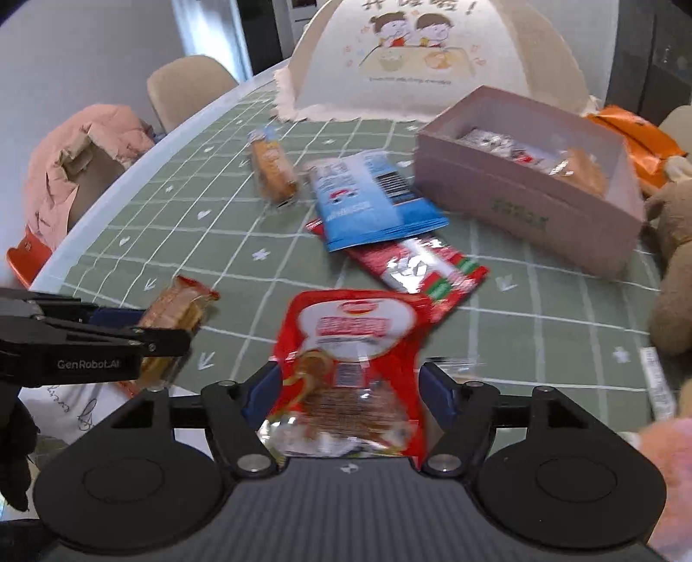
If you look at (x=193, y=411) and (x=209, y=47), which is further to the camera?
(x=209, y=47)

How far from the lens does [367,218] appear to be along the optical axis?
0.775ft

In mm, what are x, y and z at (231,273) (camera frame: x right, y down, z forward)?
(-96, -15, 248)

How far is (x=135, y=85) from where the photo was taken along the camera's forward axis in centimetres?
145.9

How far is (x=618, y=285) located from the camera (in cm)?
20.1

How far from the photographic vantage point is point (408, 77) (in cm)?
37.9

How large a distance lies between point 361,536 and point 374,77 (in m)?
0.500

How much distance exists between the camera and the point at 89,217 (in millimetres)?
358

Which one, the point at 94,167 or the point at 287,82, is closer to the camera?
the point at 287,82

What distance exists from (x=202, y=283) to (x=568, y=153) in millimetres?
375

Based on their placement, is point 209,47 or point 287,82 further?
point 209,47

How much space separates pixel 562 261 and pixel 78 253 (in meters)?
0.533

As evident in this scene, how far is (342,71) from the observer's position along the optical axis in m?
0.403

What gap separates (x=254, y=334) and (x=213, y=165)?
28.1 cm

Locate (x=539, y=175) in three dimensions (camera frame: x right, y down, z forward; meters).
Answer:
(0.138, -0.085, 0.194)

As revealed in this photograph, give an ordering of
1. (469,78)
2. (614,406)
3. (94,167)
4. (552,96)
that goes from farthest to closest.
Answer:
(94,167) → (552,96) → (469,78) → (614,406)

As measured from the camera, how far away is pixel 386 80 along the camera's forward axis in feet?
1.279

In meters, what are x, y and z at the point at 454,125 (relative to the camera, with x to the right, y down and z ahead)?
(0.108, -0.172, 0.289)

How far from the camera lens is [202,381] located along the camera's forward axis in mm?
191

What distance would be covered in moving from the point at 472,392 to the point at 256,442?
63mm

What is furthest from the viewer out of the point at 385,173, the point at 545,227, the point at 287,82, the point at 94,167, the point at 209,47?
the point at 209,47

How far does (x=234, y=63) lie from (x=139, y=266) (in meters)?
3.071

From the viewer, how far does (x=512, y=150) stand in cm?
30.1
